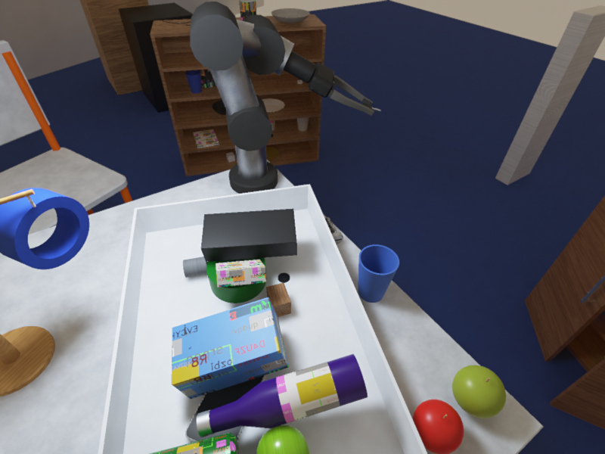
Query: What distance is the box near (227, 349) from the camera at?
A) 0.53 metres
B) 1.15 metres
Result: A
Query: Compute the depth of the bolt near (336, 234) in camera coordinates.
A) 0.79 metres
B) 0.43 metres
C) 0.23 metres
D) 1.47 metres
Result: A
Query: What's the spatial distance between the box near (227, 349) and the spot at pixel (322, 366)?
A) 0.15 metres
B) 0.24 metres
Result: A
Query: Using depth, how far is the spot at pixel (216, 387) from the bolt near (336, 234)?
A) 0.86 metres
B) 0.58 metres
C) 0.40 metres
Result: C
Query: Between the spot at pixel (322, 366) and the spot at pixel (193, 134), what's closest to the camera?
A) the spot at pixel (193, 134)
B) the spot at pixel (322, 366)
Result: B
